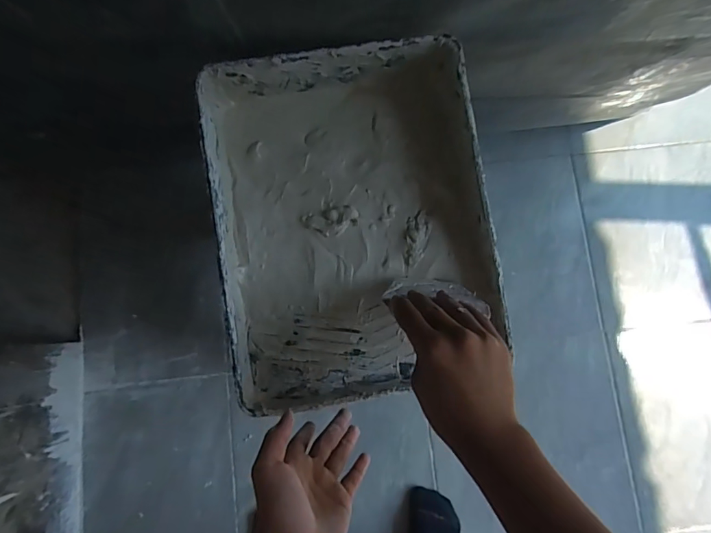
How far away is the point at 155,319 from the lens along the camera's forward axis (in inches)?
36.63

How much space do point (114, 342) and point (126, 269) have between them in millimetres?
151

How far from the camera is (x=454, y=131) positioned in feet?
1.68

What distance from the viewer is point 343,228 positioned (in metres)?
0.48

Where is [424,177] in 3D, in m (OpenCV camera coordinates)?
(0.077, -0.100, 0.502)

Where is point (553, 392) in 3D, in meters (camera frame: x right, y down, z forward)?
(0.400, 0.254, 0.908)

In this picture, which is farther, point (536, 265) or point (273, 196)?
point (536, 265)

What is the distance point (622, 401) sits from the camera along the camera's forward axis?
3.015 feet

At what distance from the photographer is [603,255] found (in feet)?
3.18

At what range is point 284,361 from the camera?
463 mm

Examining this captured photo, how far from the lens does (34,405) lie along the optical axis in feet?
2.55

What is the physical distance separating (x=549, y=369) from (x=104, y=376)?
90.4 cm

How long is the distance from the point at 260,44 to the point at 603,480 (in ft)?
3.18

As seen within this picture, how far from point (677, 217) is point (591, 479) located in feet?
1.91

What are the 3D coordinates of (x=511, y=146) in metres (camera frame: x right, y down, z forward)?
(0.340, -0.263, 0.981)

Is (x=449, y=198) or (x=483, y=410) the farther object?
(x=449, y=198)

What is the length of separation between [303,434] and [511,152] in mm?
784

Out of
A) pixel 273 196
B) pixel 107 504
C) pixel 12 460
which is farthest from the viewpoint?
pixel 107 504

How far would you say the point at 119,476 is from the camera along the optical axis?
2.937 ft

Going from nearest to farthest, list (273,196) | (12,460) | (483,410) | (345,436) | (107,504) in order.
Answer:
1. (483,410)
2. (345,436)
3. (273,196)
4. (12,460)
5. (107,504)

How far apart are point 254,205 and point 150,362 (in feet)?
1.96

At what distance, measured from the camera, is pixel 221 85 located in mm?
475

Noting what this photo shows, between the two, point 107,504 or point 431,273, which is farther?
point 107,504
